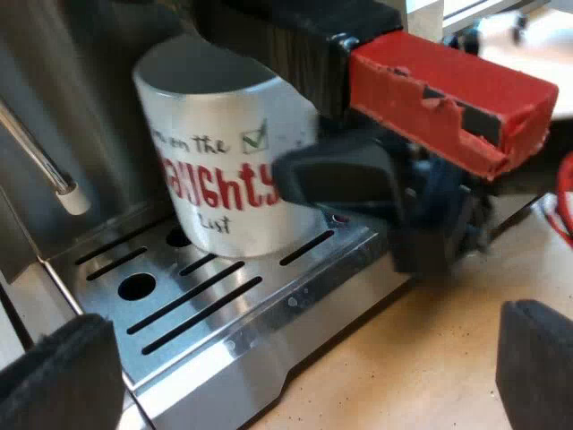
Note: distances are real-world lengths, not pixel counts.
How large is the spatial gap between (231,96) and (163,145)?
0.132 feet

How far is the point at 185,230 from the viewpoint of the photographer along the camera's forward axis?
0.290 meters

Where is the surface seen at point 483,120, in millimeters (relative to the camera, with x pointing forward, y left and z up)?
(111, -38, 22)

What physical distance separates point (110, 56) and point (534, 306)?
0.762 ft

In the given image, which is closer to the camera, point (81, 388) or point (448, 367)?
point (81, 388)

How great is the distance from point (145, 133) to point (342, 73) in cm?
19.1

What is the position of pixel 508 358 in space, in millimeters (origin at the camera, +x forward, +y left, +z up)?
(113, -44, -27)

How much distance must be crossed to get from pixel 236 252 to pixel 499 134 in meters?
0.194

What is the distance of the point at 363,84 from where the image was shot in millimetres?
134

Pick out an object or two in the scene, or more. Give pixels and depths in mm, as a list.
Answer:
- steam wand (46,167): 272 mm
- white mug (223,152): 244 mm

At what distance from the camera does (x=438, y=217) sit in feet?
0.615

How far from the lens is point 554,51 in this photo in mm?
211

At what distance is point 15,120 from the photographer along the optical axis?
9.95 inches

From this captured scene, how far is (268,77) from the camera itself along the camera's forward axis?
0.771 feet

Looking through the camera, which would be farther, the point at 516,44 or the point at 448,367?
the point at 448,367

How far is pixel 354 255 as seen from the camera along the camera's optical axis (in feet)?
0.943

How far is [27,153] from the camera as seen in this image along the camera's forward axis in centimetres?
26.5
